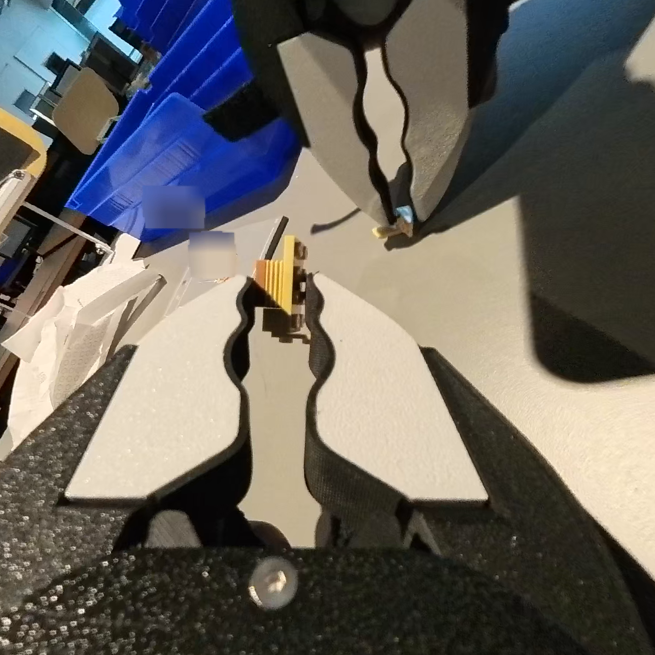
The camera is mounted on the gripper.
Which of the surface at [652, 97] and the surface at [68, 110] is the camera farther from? the surface at [68, 110]
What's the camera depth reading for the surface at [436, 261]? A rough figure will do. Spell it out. eighteen centimetres
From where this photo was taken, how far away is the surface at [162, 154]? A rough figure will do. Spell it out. thirty-two centimetres
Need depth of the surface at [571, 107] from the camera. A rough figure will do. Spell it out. eighteen centimetres
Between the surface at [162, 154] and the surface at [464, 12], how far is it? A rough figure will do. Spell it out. twenty-seven centimetres
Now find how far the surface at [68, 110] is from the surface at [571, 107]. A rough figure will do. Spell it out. two hundred seven centimetres
